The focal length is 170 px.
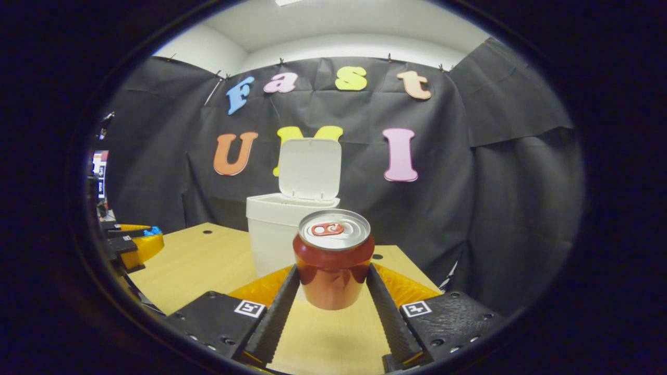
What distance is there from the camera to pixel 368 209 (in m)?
0.78

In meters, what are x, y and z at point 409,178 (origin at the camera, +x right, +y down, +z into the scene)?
(0.357, -0.053, 0.727)

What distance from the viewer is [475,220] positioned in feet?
1.99

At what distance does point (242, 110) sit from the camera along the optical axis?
880 mm

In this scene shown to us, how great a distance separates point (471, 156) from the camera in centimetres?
64.5

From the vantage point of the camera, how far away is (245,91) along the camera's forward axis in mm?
884

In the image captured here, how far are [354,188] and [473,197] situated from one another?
661 mm

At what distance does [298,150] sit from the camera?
0.50m

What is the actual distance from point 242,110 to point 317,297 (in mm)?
1195

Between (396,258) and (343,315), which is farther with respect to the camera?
(396,258)

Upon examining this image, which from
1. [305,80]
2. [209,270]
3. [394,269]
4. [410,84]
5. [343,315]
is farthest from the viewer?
[305,80]

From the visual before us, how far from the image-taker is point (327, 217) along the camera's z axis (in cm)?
12.2

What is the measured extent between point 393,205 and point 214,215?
107.6 cm

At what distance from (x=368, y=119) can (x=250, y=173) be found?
72.7 centimetres

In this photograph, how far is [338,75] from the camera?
0.83 metres

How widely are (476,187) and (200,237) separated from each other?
1.45 m

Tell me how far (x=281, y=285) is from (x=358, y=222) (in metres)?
0.08

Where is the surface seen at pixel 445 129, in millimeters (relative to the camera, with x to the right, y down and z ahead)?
(602, -361, 693)

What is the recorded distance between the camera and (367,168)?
784mm

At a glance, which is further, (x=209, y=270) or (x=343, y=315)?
(x=209, y=270)

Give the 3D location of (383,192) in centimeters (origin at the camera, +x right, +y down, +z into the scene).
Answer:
(23.5, 2.7, 76.2)

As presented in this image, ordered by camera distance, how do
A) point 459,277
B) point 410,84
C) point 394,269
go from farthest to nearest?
point 410,84, point 459,277, point 394,269

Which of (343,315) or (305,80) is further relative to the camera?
(305,80)
